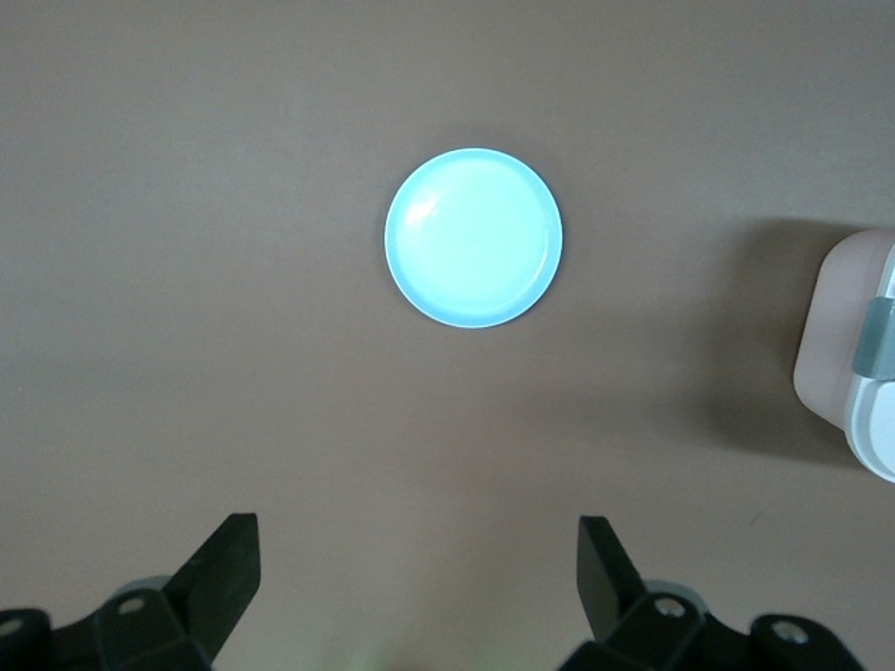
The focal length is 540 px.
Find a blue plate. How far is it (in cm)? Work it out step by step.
Position in the image: (471, 238)
Opposite edges: (474, 148), (474, 327)
Span in the image = 327 - 148 = 179 px
Actual span: about 18.6 cm
Depth = focal length * actual span / span in the image = 540 * 18.6 / 179 = 56.1 cm
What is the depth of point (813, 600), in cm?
63.0
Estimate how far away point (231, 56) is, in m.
0.57
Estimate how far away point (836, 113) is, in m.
0.54
